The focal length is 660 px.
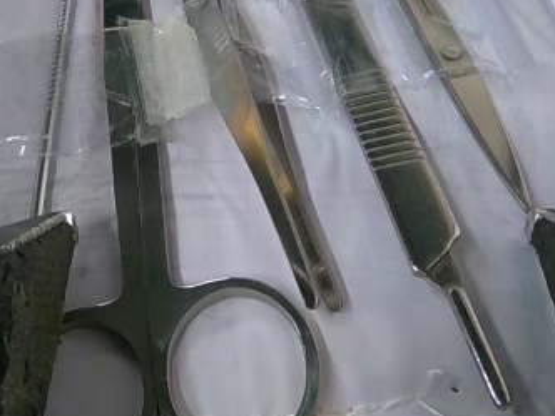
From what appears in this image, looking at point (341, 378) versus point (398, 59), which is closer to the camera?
point (341, 378)

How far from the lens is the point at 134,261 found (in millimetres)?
103

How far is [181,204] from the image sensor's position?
11.1 centimetres

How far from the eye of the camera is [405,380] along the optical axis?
0.095 meters

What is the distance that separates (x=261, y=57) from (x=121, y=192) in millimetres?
38

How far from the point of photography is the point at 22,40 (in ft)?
0.417

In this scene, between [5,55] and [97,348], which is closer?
[97,348]

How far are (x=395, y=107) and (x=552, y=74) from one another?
0.032 metres

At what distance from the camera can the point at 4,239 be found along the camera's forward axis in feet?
0.258

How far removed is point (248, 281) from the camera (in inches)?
3.99

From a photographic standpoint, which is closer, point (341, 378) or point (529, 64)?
point (341, 378)

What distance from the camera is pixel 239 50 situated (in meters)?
0.124

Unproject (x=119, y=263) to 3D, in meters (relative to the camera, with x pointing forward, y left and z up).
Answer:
(0.104, 0.025, -0.009)

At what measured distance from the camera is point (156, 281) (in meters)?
0.101

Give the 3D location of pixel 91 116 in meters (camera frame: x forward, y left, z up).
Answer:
(0.119, 0.034, 0.017)

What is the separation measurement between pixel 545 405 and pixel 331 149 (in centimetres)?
5.2

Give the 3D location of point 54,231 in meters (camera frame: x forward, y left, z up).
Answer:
(0.090, 0.031, -0.003)

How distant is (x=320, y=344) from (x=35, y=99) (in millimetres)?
69

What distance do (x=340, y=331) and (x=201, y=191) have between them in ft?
0.110

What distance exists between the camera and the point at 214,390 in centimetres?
9.4

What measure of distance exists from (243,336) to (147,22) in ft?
0.224
